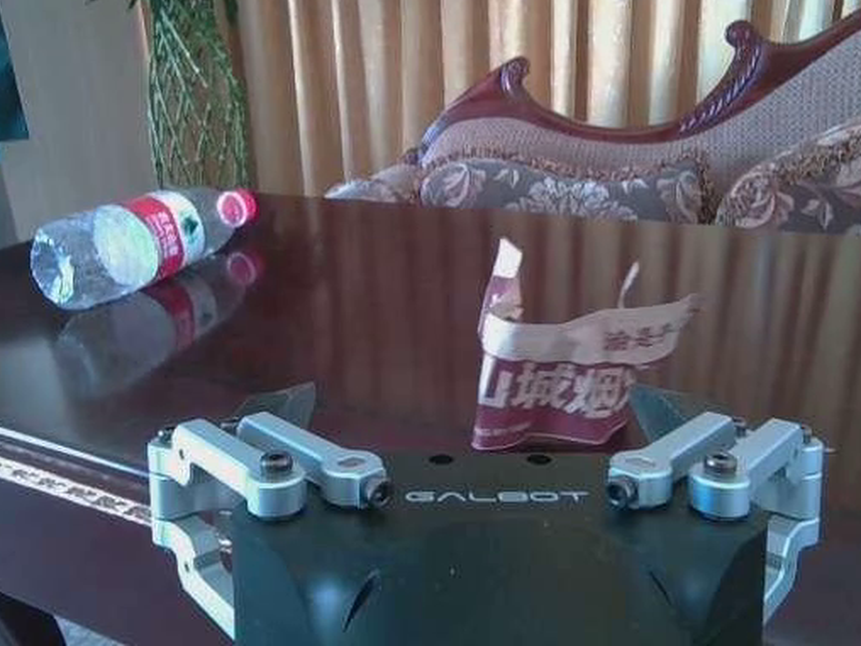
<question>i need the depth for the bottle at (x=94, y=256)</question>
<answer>462 mm or so.</answer>
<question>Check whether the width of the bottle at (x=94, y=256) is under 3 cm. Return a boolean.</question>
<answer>False</answer>
